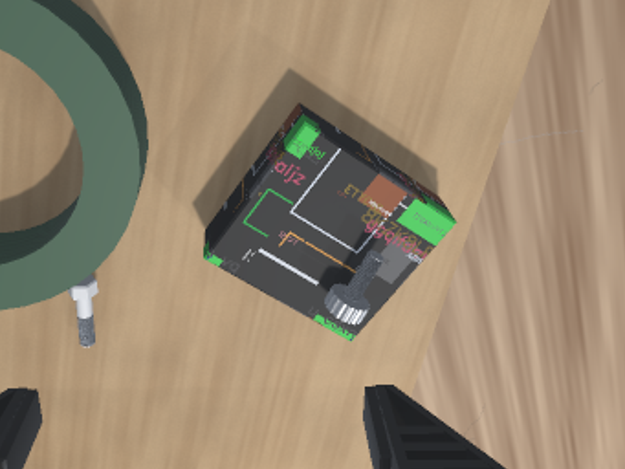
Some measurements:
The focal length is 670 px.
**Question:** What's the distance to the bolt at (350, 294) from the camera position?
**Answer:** 22.6cm.

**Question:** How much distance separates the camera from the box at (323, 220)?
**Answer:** 22.3cm.

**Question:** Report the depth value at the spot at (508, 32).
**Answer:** 22.3cm.

